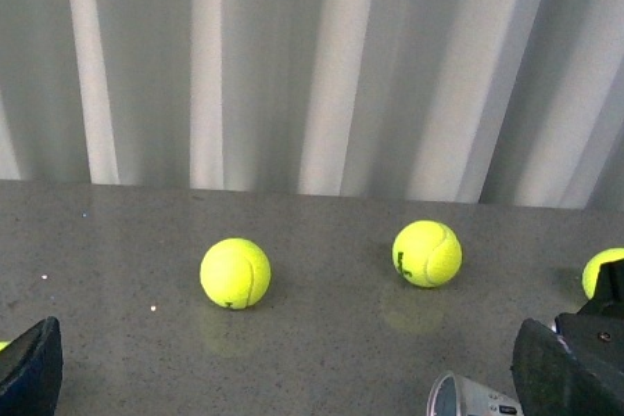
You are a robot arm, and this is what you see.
> Which way is the fuzzy yellow-green tennis ball near [235, 272] from the fingertips, left or right, and how far?
left by 6 mm
> Along the tool's pointing axis, how far past the tip is the fuzzy yellow-green tennis ball near [235, 272]?
343 mm
